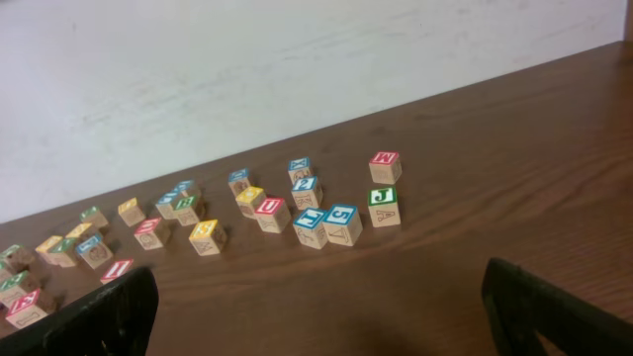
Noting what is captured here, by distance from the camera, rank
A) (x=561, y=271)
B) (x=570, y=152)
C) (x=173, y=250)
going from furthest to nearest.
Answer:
1. (x=173, y=250)
2. (x=570, y=152)
3. (x=561, y=271)

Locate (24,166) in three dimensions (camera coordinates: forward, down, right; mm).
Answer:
(631, -20, -574)

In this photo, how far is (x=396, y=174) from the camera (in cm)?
40.8

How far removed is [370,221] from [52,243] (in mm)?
472

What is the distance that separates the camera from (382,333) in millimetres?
251

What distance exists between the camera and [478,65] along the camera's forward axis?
0.589 metres

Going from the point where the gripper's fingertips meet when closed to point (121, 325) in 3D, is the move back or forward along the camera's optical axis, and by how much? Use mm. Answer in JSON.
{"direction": "back", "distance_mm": 18}

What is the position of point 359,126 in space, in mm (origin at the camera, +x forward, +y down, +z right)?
(585, -92, 84)

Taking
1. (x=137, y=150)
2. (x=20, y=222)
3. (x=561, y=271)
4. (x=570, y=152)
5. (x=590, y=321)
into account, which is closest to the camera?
(x=590, y=321)

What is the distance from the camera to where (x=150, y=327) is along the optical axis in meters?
0.089

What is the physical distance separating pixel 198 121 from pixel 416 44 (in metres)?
0.421

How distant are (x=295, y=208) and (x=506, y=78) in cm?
46.5

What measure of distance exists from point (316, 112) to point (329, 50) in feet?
0.367

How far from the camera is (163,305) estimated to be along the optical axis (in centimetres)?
34.7

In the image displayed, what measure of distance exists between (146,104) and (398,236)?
50.3 cm

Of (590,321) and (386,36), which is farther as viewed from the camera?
(386,36)

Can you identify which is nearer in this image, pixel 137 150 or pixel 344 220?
pixel 344 220

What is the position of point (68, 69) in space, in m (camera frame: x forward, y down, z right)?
(0.545, -0.184, -0.420)

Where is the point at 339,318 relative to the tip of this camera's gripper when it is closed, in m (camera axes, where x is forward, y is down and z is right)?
(0.178, 0.086, 0.022)

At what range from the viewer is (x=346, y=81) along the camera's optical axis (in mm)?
585

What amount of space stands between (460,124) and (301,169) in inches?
10.08

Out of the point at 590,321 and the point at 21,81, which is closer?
the point at 590,321

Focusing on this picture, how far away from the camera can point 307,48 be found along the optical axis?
55.2cm

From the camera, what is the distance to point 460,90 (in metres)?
0.592

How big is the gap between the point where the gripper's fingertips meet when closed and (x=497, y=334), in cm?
5.3

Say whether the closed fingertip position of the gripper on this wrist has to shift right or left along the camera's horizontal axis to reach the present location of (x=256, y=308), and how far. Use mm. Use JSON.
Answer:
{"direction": "left", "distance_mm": 55}

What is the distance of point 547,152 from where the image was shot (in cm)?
37.7
